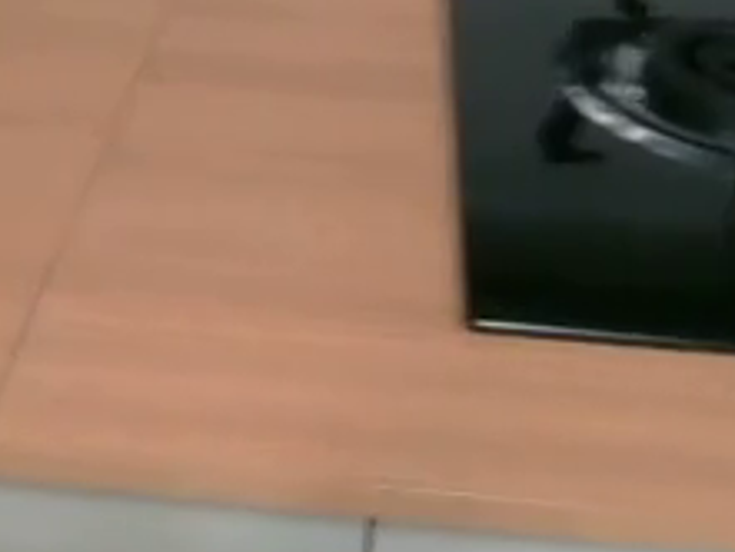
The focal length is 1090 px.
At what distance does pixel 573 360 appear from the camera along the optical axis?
0.482 metres

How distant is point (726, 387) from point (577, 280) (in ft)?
0.269

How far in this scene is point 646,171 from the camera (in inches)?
23.80

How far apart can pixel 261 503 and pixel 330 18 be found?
40.9 cm

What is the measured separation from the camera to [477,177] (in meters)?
0.584

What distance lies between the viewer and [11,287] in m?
0.482

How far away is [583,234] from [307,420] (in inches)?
7.43

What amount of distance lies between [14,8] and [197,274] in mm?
314

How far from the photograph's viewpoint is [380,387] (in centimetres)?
45.8

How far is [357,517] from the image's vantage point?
0.446 meters

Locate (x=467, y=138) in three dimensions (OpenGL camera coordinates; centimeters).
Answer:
(5.5, 7.9, -61.8)

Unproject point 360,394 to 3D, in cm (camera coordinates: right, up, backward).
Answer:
(-0.4, -4.8, -45.5)

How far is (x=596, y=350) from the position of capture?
489 mm

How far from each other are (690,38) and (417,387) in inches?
13.80

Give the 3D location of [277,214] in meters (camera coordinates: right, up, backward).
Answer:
(-0.047, 0.031, -0.547)

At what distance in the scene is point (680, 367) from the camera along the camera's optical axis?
48.5 cm

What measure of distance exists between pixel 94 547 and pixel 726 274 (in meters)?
0.321

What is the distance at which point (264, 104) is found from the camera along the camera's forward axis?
63.3 centimetres
